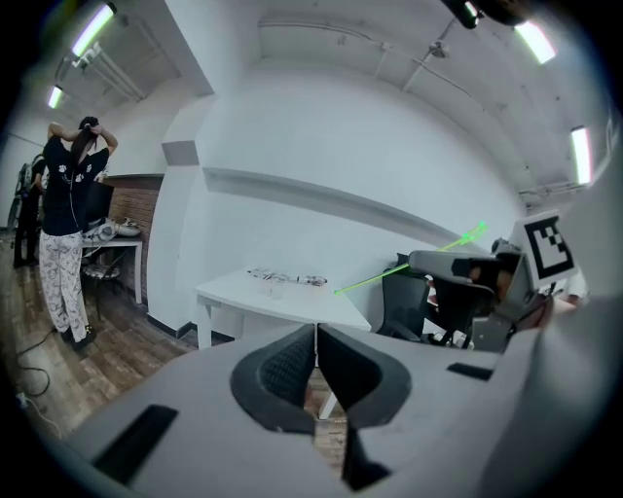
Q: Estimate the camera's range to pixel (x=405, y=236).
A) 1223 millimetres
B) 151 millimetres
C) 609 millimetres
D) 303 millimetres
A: A) 1223 millimetres
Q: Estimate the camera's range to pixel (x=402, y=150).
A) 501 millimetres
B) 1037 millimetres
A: B) 1037 millimetres
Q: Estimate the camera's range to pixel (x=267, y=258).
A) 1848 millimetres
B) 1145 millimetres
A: B) 1145 millimetres
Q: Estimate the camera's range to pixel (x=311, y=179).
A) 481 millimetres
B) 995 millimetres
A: B) 995 millimetres
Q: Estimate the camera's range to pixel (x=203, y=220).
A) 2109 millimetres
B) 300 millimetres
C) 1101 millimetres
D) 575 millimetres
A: C) 1101 millimetres
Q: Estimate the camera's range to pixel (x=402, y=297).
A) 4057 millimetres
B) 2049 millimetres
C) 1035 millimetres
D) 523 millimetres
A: C) 1035 millimetres
